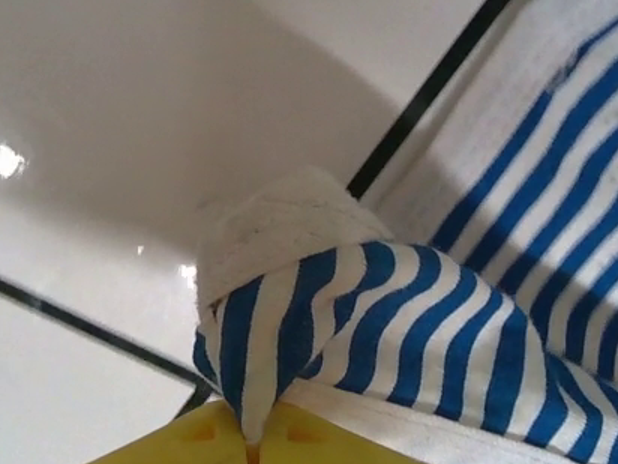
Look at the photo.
- camera range to the spot at pixel (24,287): 112 mm
- extra camera distance the spot at pixel (128,161) compared to the spot at pixel (342,458): 29 mm
- camera-to-spot at pixel (68,364) distance: 121 mm
- distance camera to the spot at pixel (144,81): 99 mm
- the spot at pixel (146,371) distance from the spot at pixel (144,81): 62 mm
- the spot at pixel (318,80) compared to the spot at pixel (146,371), nearer: the spot at pixel (318,80)
